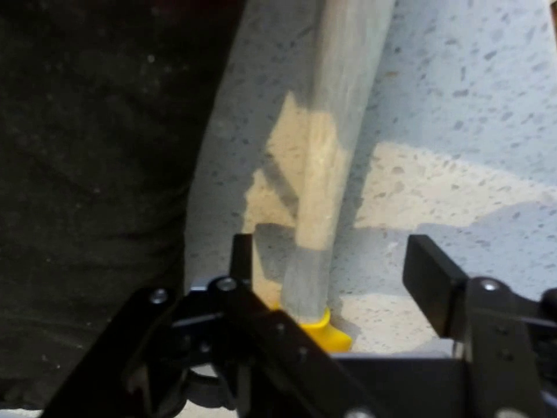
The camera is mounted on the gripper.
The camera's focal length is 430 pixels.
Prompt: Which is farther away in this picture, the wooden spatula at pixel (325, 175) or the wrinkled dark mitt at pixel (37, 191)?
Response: The wooden spatula.

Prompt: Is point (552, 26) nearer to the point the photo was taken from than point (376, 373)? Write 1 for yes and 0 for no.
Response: 0

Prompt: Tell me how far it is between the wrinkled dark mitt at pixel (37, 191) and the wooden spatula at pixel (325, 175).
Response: 81 mm.

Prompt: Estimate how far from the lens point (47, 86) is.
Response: 88 mm.

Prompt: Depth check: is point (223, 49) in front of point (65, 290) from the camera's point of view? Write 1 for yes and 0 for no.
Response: 1

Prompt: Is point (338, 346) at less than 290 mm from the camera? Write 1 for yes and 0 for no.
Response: 1

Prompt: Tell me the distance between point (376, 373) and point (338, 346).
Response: 133 mm.

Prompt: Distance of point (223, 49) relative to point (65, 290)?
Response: 90 mm.

